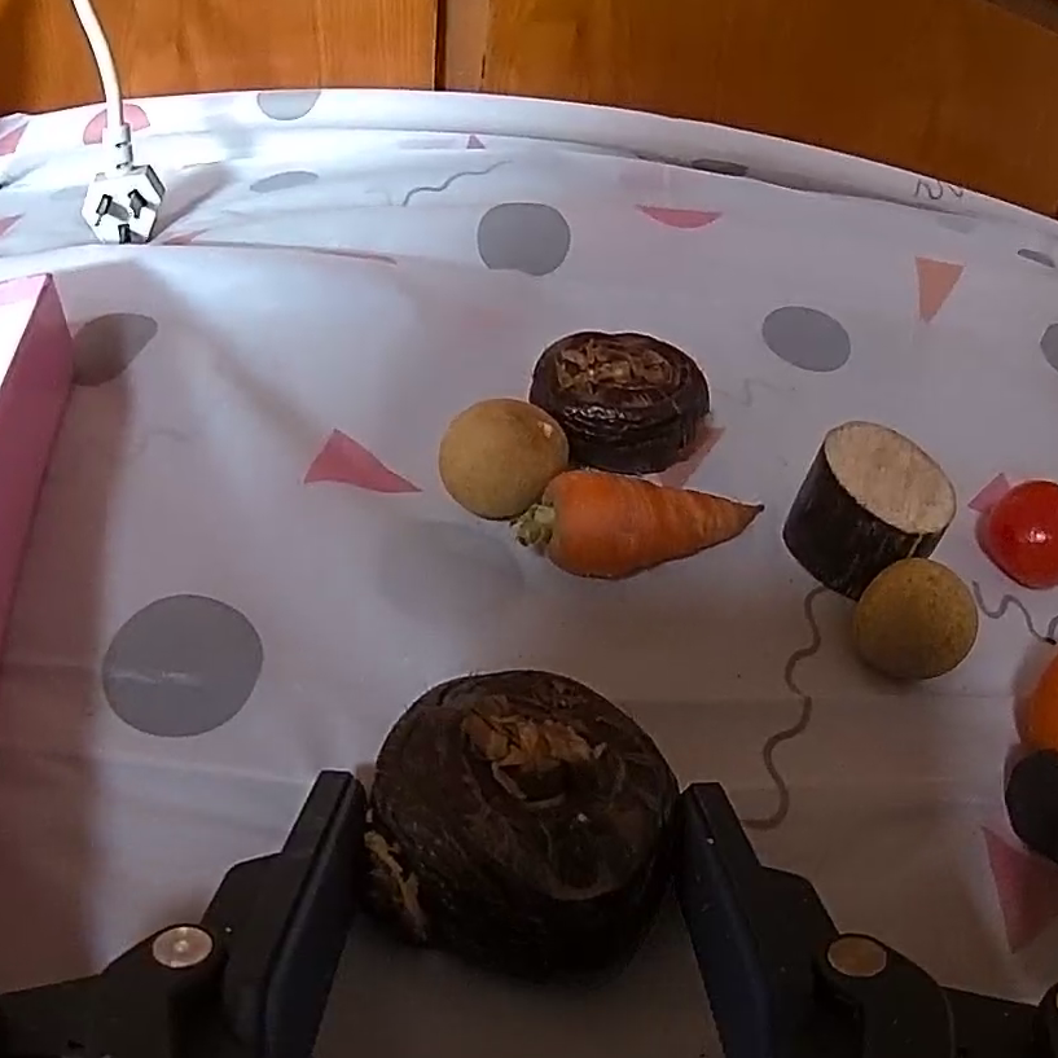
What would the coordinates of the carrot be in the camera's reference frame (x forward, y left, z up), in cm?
[15.6, -2.3, 1.3]

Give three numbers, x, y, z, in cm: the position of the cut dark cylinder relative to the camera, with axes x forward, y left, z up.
[15.4, -7.4, 1.6]

